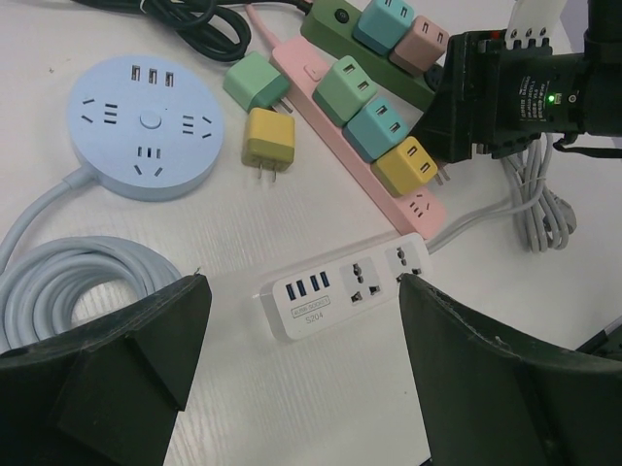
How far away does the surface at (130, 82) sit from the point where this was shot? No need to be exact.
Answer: Around 28 cm.
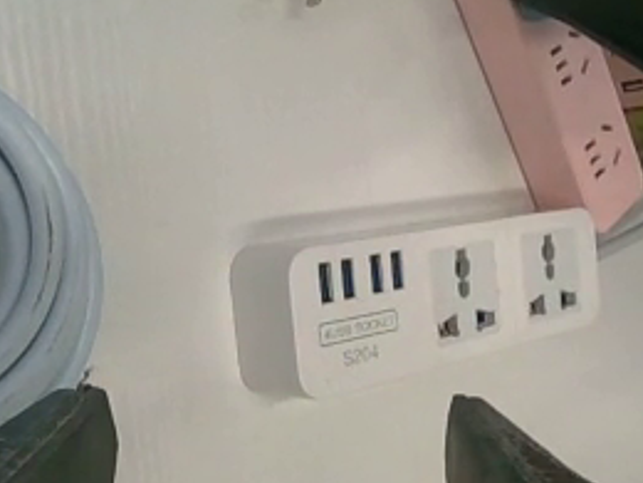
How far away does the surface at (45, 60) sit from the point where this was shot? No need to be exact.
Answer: Around 28 cm.
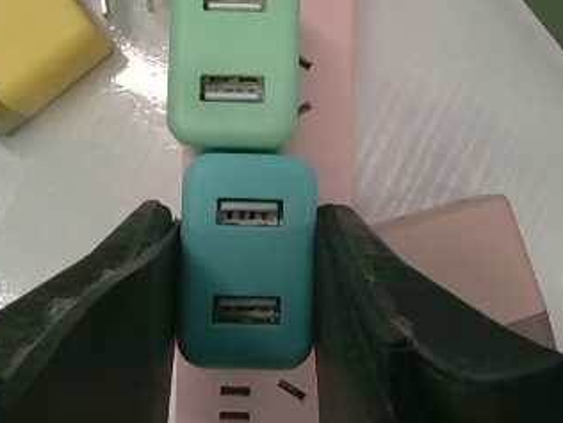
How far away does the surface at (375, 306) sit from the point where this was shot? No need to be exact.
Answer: Around 9 cm.
